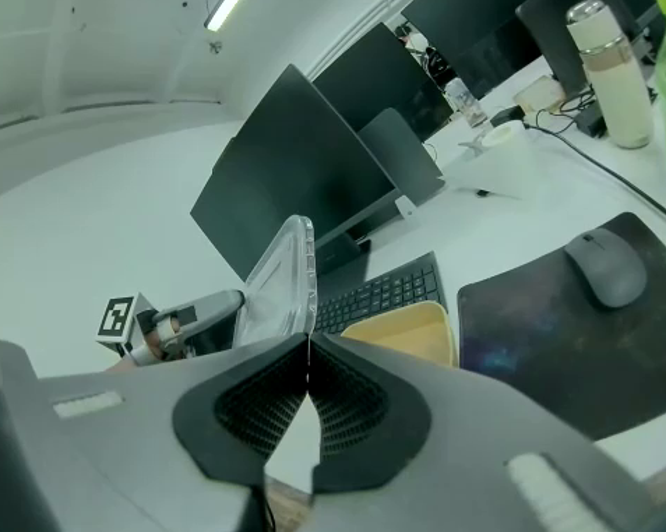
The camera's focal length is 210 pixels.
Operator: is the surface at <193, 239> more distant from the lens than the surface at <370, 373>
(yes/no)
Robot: Yes.
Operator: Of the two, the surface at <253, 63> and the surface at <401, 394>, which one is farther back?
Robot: The surface at <253, 63>.
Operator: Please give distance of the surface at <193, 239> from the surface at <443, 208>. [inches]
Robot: 70.1 inches.
